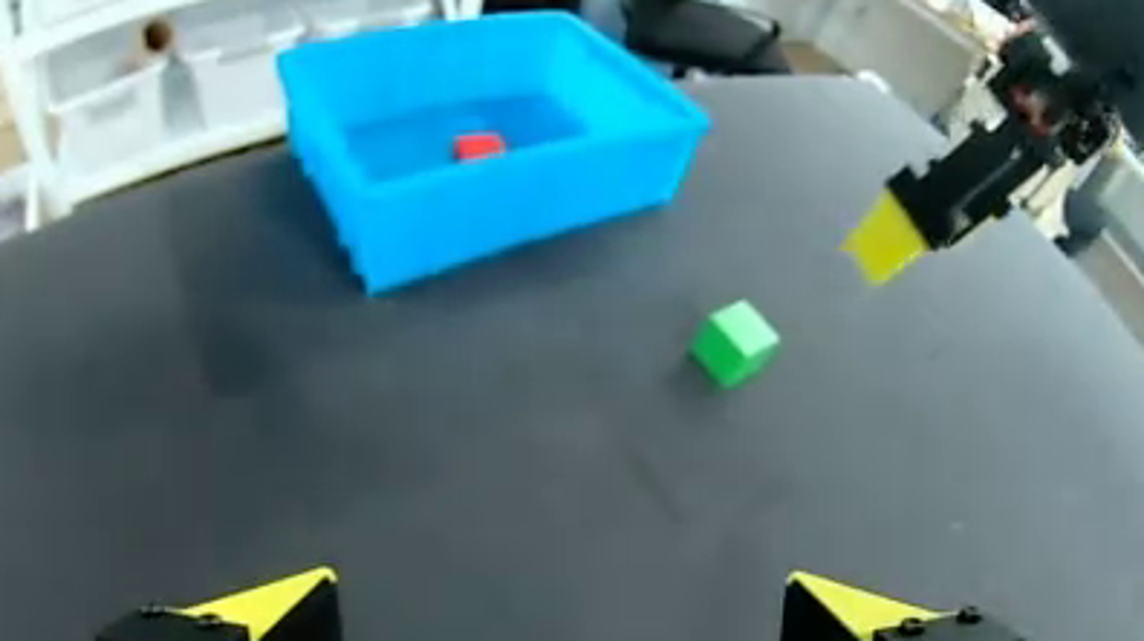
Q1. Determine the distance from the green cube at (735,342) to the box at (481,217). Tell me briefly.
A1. Somewhere around 146 mm.

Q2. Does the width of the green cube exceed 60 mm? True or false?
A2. False

